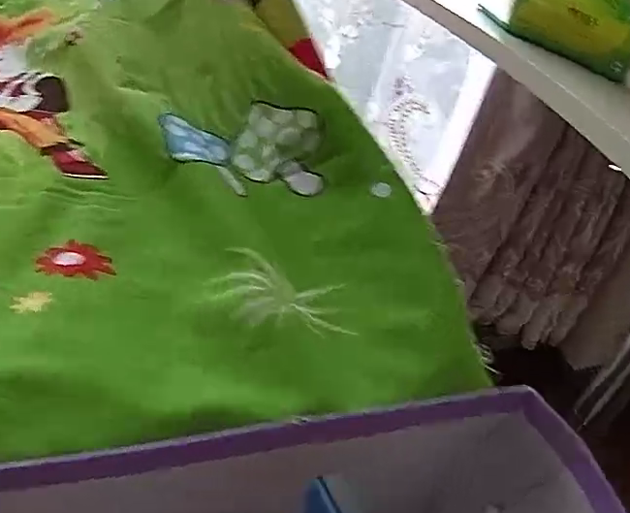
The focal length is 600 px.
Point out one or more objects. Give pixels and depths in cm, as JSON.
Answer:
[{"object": "purple-rimmed box", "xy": [588, 482], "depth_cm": 23.5}]

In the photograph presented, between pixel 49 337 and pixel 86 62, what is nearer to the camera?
pixel 49 337

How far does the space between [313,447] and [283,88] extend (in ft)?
0.683

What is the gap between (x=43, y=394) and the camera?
188 millimetres

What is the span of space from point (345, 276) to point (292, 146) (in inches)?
3.44

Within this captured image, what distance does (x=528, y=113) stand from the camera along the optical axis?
858mm

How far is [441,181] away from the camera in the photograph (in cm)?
97.9

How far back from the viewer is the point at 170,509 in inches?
8.05

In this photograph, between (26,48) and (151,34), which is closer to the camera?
(151,34)

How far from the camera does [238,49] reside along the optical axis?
352 millimetres

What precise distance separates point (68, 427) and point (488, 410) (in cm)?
17.6

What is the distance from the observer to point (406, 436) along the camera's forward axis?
0.236m

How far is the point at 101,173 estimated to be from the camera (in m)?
0.317

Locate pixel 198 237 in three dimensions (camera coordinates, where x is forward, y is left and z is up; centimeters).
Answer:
(27.9, 5.5, 0.9)

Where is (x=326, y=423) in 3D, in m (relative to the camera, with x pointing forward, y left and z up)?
(0.213, -0.005, -0.060)

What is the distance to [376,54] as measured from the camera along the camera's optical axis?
2.719ft

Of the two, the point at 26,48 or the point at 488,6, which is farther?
the point at 488,6

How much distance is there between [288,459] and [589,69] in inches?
17.47
